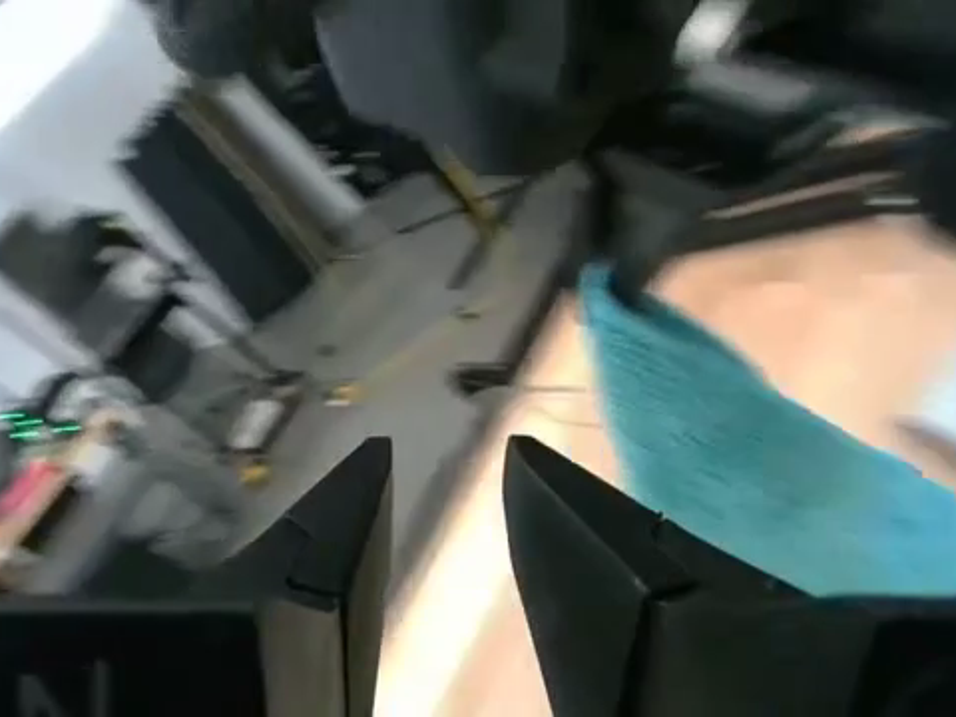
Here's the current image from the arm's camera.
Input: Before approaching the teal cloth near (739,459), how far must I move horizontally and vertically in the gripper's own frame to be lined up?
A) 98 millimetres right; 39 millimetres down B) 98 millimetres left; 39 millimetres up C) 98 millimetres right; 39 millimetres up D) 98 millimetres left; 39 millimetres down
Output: A) 98 millimetres right; 39 millimetres down
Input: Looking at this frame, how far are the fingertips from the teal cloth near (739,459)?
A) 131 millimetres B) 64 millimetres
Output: A) 131 millimetres
